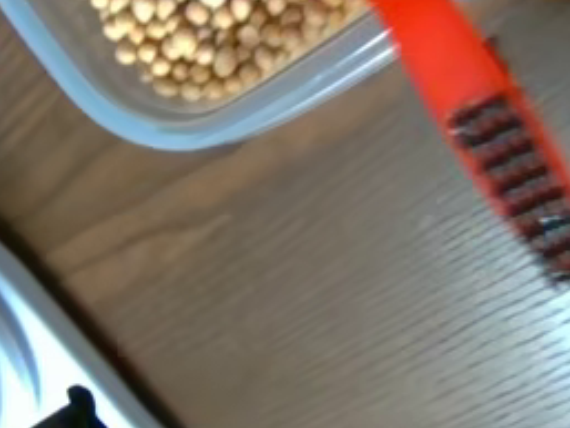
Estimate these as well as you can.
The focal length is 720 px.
how far the surface at (389, 143) from the surface at (276, 12)

7.5 centimetres

Does the surface at (562, 58) lie beyond 53 centimetres of the camera? True or false?

false

Estimate the distance that separates the surface at (107, 367) and the surface at (32, 165).

9.6 centimetres

Depth reading at the surface at (389, 143)?

25.6 centimetres

Need depth of the surface at (107, 367) from the camera.

34.5 centimetres

How far off is the surface at (411, 129) from whoever took this picture?

25.1 centimetres

Tell me the distance from the viewpoint to the surface at (32, 165).

32.3 centimetres

